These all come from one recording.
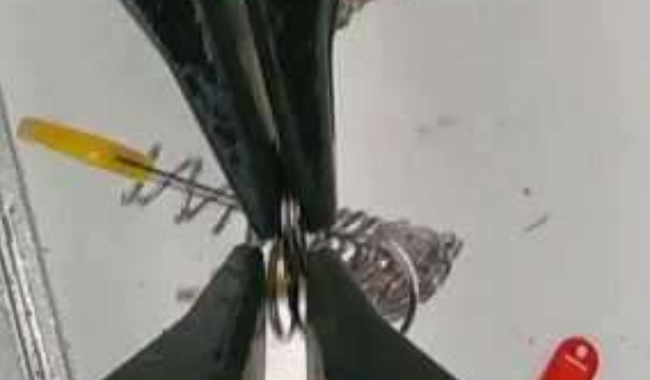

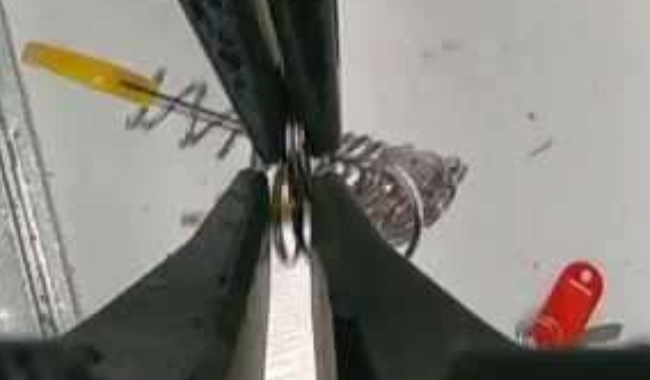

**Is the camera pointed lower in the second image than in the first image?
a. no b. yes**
b

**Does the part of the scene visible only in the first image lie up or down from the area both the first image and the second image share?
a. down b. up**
b

